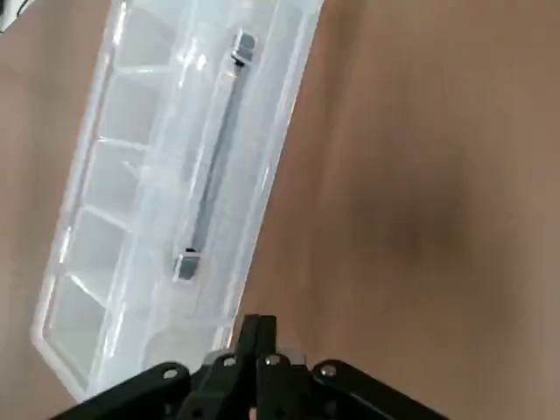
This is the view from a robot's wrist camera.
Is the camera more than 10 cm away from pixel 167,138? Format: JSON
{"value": true}
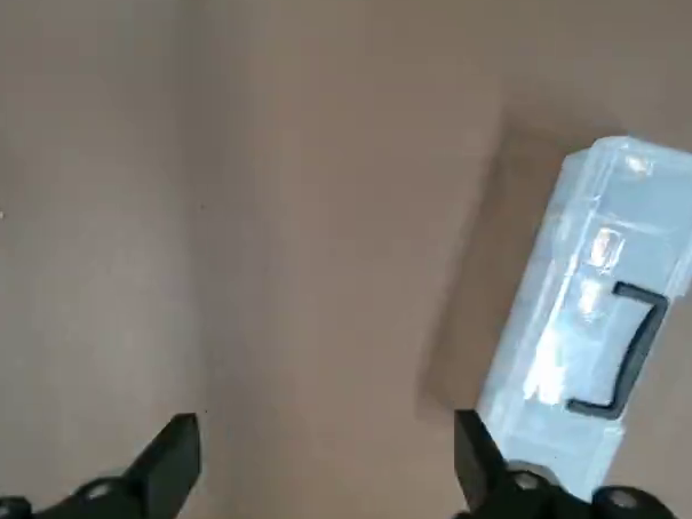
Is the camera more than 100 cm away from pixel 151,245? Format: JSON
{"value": false}
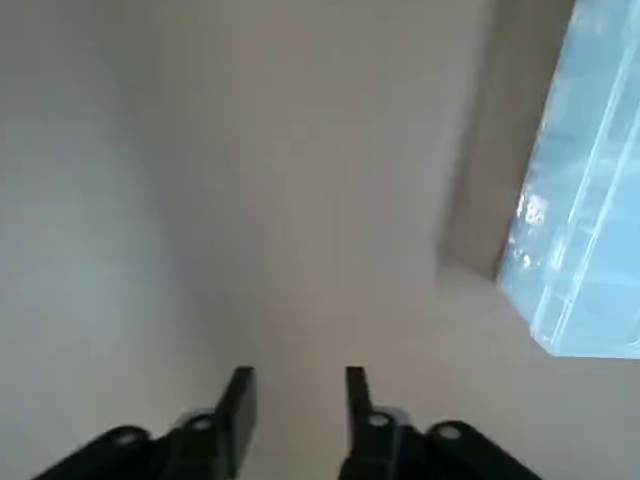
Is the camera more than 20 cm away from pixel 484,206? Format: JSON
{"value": true}
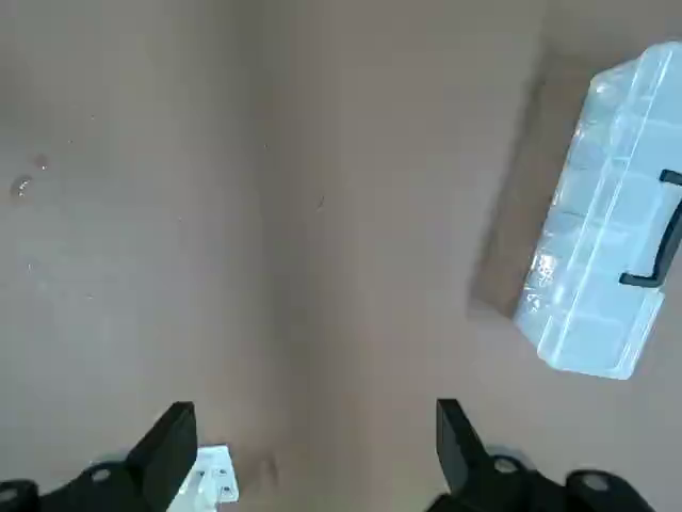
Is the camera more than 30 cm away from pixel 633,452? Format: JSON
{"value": true}
